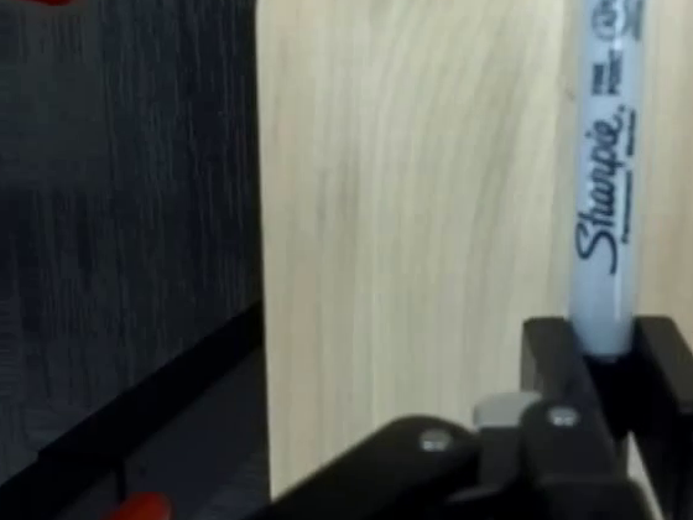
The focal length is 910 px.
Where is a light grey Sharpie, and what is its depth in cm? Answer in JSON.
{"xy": [611, 123], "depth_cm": 15.6}
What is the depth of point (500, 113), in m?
0.186
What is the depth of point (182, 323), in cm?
116.2
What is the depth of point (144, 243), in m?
1.149
